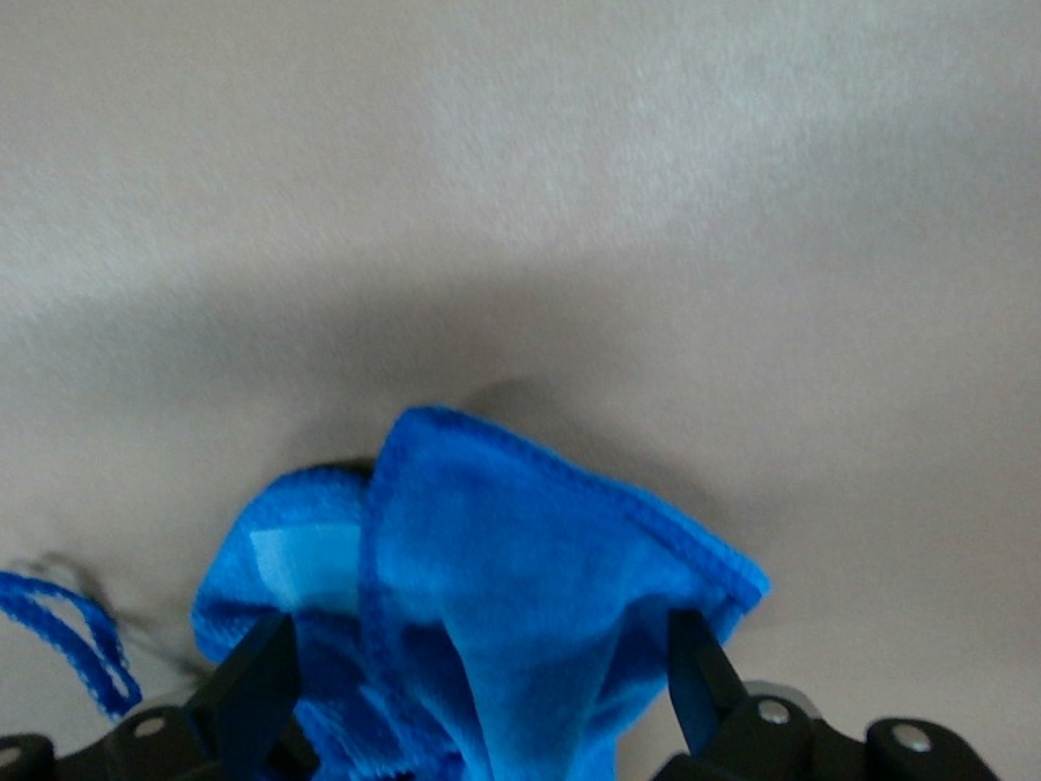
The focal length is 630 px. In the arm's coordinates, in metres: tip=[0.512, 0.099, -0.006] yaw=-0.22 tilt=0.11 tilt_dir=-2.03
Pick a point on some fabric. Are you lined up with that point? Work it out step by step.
Fabric: at (521, 554)
Spot straight below the gripper: (483, 622)
Gap right in the image: about 0.011 m
Gap up in the image: about 0.029 m
Image right, in the arm's axes = (cos(yaw), sin(yaw)) = (cos(-0.22), sin(-0.22)) = (0.976, -0.218)
Image up, in the arm's axes = (-sin(yaw), cos(yaw)) = (0.218, 0.976)
Move = gap right * image right + gap up * image up = 0.011 * (0.976, -0.218) + 0.029 * (0.218, 0.976) = (0.017, 0.026) m
New position = tip + move = (0.512, 0.099) + (0.017, 0.026) = (0.529, 0.125) m
Length of the move = sqrt(0.017^2 + 0.026^2) = 0.031 m
Lined up (within 0.02 m)? 0.031 >= 0.02, so no
